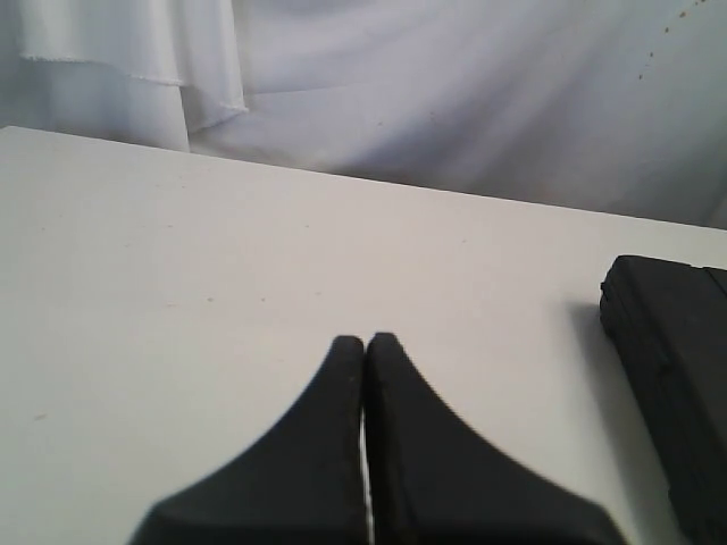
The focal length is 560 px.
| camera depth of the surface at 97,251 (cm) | 50 |
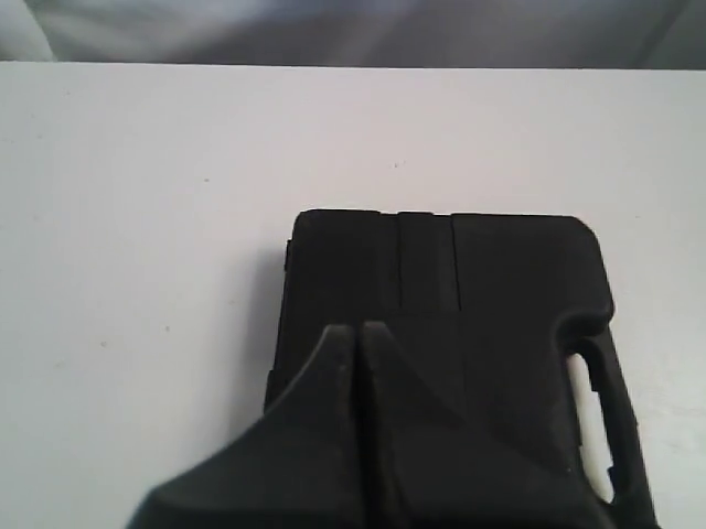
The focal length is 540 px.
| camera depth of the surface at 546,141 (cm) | 51 |
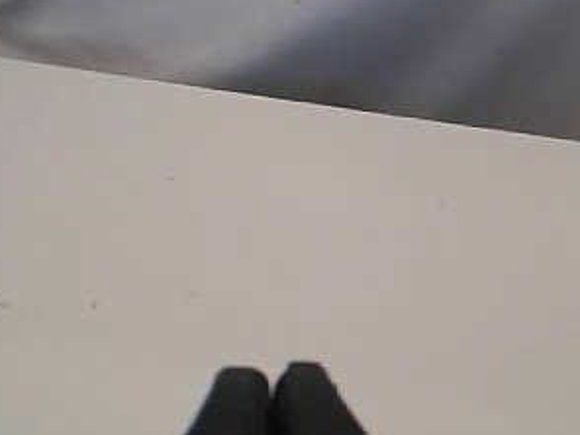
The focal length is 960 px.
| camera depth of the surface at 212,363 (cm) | 43 |
